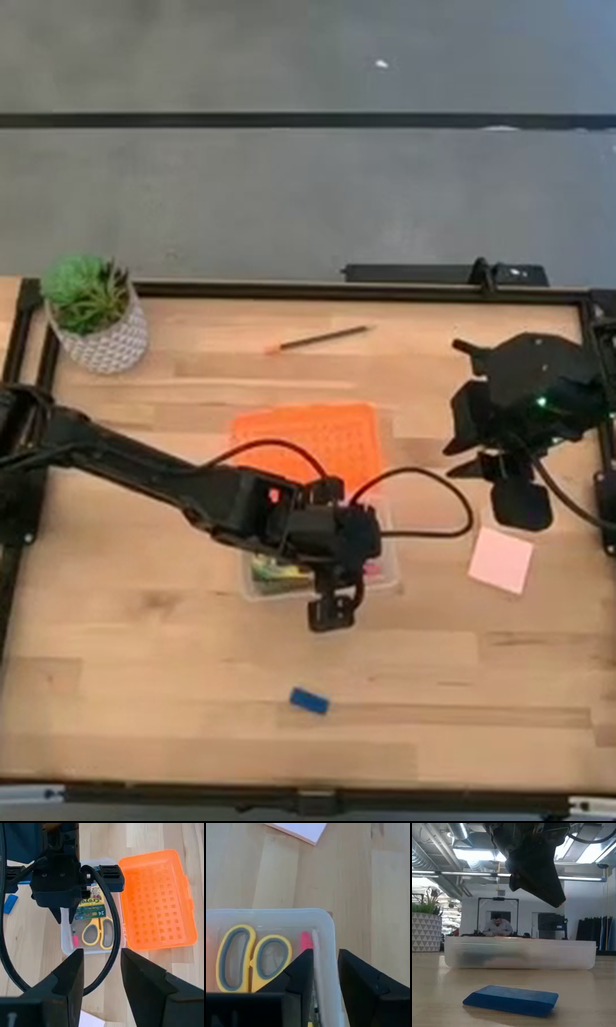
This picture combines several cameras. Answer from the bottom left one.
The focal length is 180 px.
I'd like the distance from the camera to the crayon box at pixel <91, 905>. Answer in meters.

About 0.388 meters from the camera.

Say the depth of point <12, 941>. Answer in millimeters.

The camera is 406 millimeters from point <12, 941>.

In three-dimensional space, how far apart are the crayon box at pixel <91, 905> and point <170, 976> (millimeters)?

It comes to 325 millimeters.

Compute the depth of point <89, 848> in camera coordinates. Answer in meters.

Looks like 0.472 meters.

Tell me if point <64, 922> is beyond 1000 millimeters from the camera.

Nope

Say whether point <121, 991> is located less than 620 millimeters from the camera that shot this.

Yep

